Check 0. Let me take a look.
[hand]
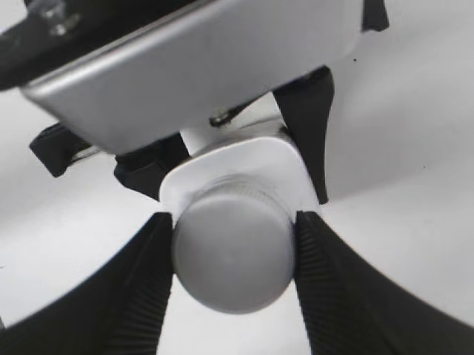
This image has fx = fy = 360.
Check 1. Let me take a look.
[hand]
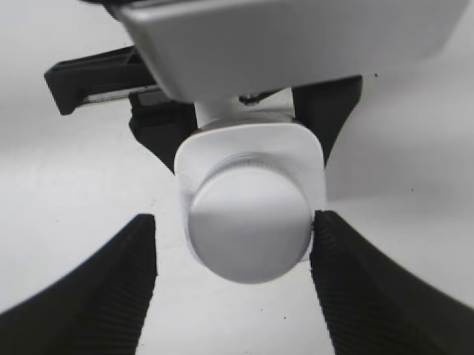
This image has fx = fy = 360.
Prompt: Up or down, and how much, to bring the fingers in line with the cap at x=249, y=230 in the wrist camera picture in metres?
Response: up 0.012 meters

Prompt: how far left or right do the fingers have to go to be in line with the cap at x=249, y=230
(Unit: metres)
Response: right 0.004 meters

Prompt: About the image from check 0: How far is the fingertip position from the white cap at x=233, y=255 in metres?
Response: 0.021 meters

